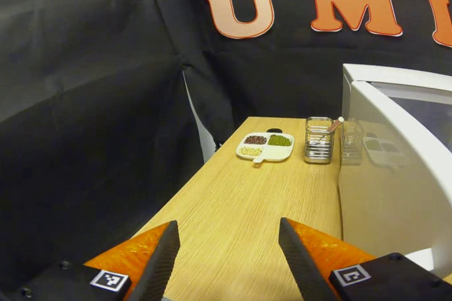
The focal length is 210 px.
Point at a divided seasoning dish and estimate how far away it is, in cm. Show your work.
Location: (264, 145)
Opposite edges: (237, 147), (292, 147)
Apparent span = 292 - 237 = 55 px
Actual span ≈ 15.8 cm
Distance = focal length * actual span / apparent span = 210 * 15.8 / 55 = 60.3 cm
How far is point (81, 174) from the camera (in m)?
0.57
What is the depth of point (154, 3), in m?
0.76
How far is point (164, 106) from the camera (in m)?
0.89
